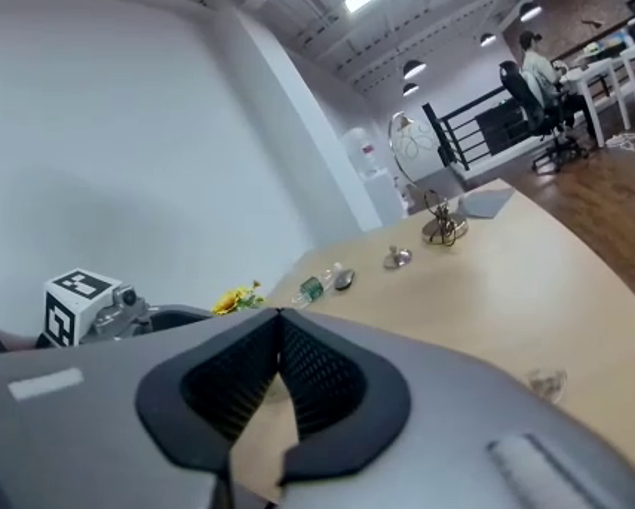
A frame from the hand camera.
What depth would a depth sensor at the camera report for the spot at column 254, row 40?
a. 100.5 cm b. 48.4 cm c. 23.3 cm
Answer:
a.
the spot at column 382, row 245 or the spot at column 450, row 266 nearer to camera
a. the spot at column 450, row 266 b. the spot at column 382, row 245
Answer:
a.
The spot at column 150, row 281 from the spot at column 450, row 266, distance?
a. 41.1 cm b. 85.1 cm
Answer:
b.
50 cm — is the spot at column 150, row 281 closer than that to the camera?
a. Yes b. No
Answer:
b.
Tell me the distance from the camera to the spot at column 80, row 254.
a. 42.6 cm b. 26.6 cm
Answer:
a.
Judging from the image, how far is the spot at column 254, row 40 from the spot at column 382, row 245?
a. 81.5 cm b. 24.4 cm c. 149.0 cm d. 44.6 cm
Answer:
c.
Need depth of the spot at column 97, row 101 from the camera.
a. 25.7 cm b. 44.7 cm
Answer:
b.
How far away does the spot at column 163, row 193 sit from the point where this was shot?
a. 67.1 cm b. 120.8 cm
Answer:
a.
